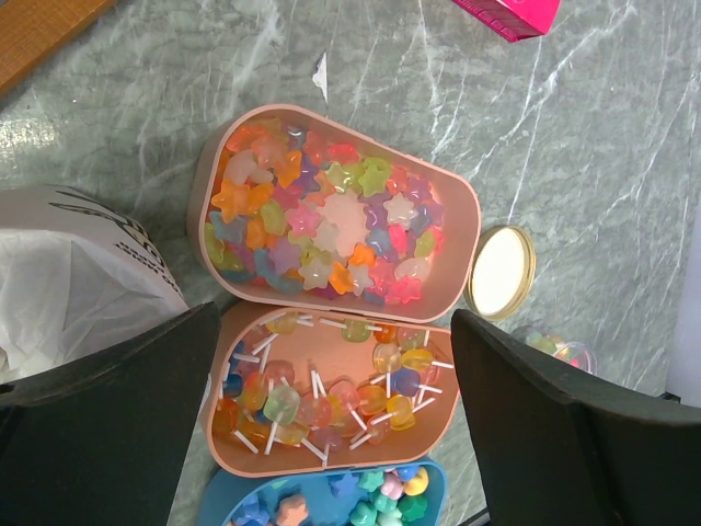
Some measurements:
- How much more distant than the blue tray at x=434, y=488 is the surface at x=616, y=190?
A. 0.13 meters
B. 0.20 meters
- A.
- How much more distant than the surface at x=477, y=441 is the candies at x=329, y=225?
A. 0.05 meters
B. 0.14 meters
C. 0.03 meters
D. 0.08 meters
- B.
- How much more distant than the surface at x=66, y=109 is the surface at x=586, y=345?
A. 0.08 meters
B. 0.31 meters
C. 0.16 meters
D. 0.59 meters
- B.
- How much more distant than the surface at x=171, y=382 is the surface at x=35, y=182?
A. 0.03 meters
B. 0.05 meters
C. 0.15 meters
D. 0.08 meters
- D.
